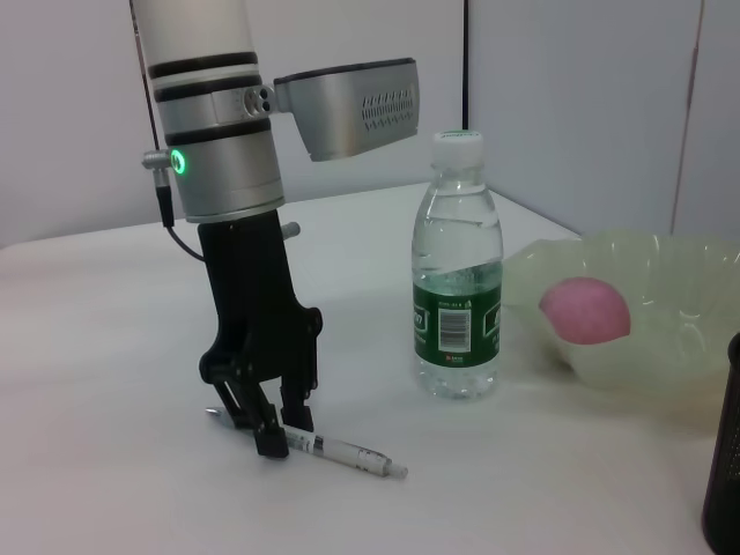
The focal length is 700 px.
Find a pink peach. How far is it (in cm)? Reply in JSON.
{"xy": [586, 309], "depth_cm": 49.4}
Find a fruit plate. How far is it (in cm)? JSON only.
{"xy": [682, 289], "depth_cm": 57.9}
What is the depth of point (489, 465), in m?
0.426
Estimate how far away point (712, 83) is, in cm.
55.9
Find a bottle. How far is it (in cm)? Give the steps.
Position in the image: (456, 278)
Edges: (457, 131), (457, 398)
Apparent size = 398 - 131 = 267 px
True size ≈ 18.2 cm
Distance = focal length × true size / apparent size = 700 × 18.2 / 267 = 47.7 cm
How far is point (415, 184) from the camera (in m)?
0.994
